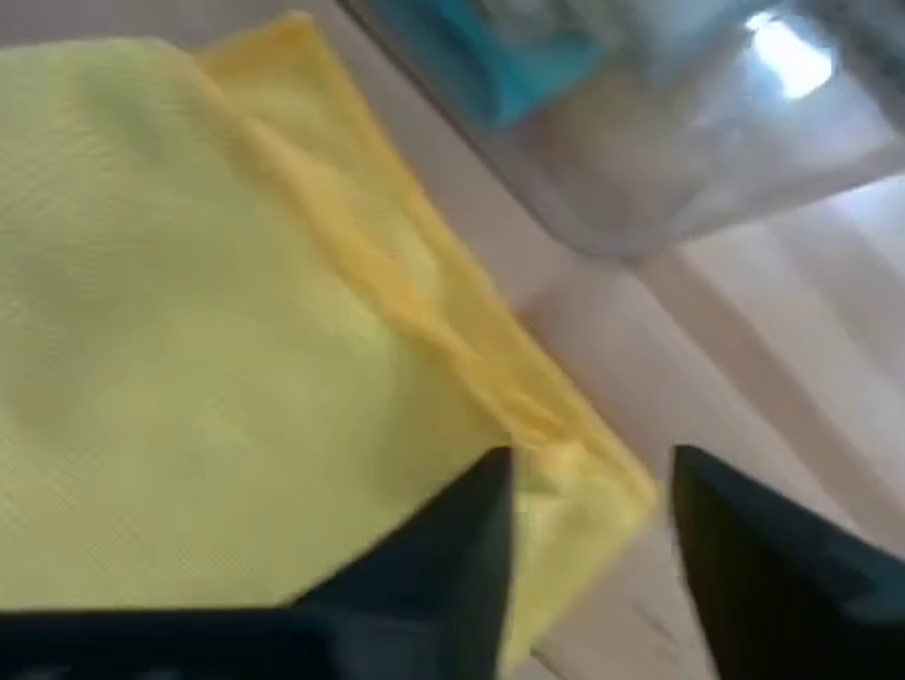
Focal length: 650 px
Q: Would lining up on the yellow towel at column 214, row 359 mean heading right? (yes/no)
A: no
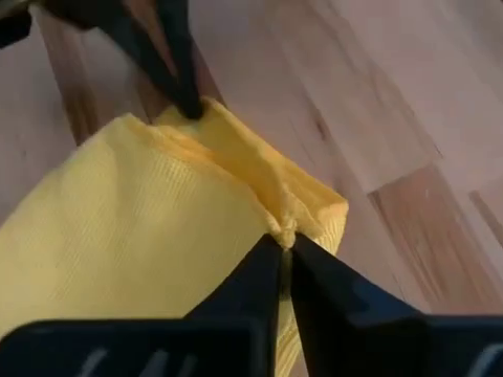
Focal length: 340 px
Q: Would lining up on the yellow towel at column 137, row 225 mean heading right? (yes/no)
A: no
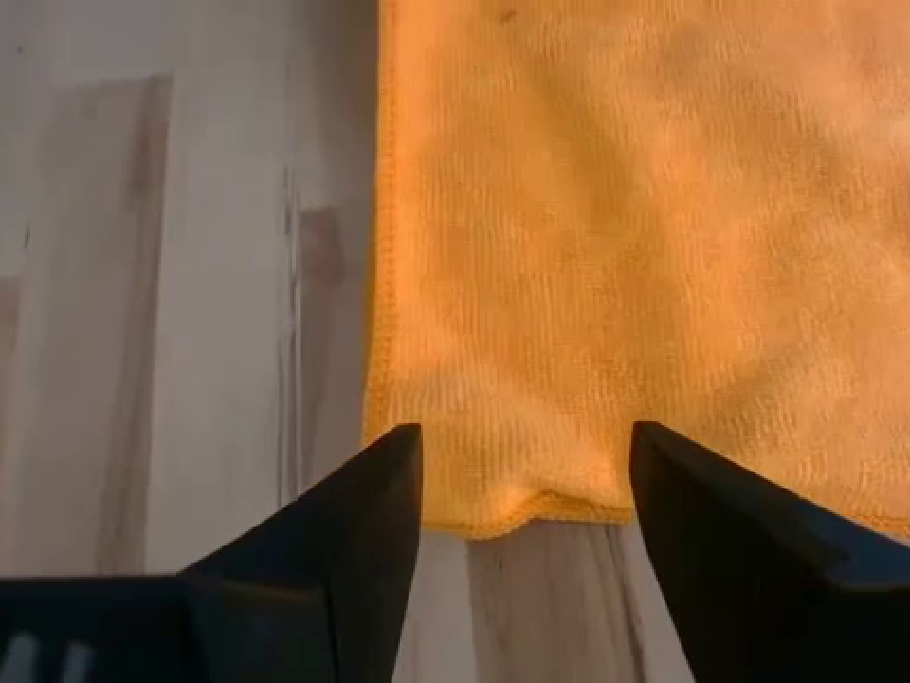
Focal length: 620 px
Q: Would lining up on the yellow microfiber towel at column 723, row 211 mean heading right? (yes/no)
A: yes
